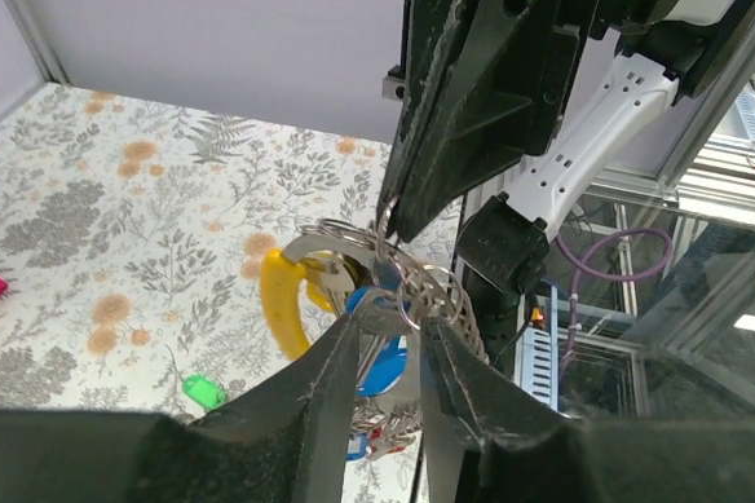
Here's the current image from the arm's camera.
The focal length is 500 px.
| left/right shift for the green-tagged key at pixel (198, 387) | Left: 19.9 centimetres |
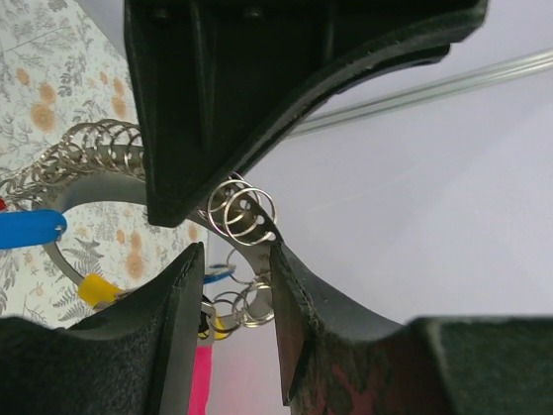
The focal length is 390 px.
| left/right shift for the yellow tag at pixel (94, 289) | Left: 7.3 centimetres |
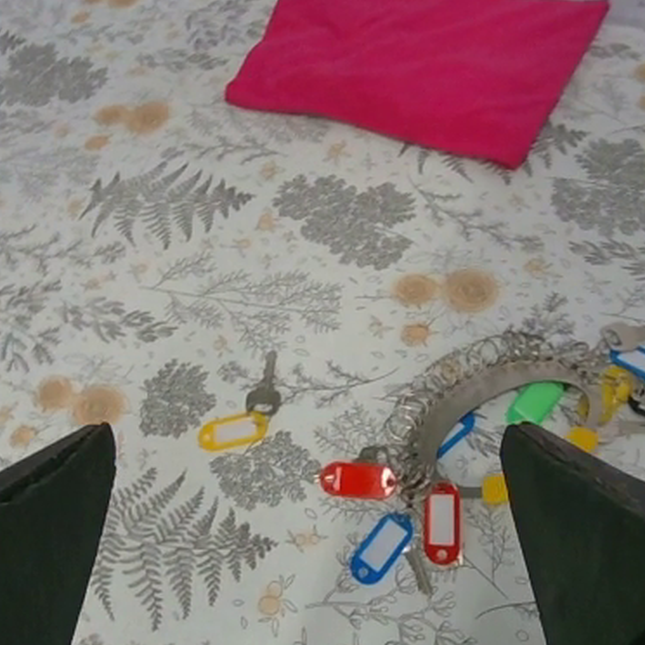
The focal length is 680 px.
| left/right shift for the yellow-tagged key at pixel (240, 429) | Left: 5.0 centimetres |
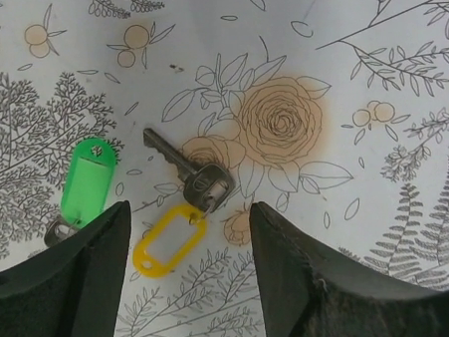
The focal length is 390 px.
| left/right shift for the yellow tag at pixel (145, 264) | Left: 2.4 centimetres |
